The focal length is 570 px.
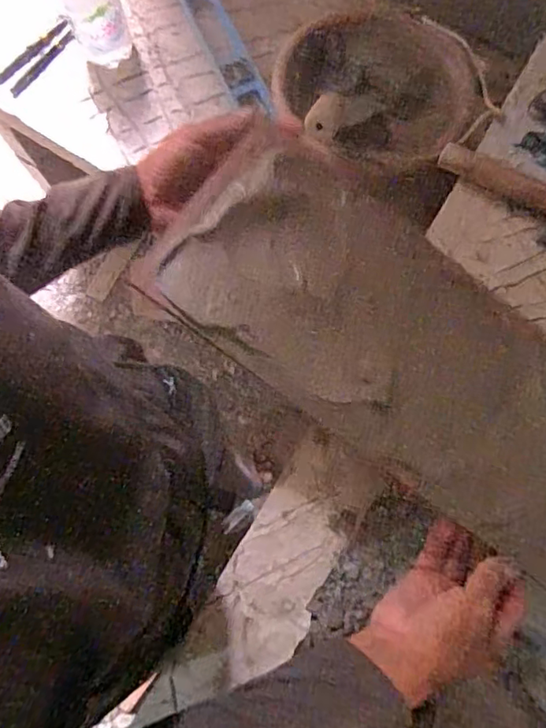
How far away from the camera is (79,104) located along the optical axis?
882mm

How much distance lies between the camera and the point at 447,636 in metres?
0.461

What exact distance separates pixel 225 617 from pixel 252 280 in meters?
0.307

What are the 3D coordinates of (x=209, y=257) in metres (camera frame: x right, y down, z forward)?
(-0.053, -0.090, 0.449)

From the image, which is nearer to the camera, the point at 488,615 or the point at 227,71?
the point at 488,615

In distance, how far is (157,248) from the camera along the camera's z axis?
44.7cm

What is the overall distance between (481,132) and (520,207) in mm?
100

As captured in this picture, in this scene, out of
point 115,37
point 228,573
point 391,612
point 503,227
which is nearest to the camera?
point 391,612

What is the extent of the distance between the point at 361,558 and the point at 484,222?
0.371 m

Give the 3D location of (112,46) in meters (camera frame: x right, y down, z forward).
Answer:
(-0.264, -0.523, 0.868)

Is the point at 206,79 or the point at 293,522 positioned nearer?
the point at 293,522

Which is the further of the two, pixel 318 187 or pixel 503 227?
pixel 503 227

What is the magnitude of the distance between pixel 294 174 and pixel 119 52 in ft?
1.982

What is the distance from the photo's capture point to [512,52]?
830 millimetres

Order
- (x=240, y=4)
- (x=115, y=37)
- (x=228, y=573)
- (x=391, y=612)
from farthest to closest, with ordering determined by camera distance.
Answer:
(x=240, y=4) → (x=115, y=37) → (x=228, y=573) → (x=391, y=612)

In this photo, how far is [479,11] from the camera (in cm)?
82.2

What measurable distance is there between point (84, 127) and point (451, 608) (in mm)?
843

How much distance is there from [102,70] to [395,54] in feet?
1.565

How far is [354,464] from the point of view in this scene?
0.561 meters

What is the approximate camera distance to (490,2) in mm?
807

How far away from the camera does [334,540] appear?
1.816ft

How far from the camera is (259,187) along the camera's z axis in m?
0.468

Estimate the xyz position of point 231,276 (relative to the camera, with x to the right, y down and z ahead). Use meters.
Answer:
(-0.035, -0.074, 0.449)
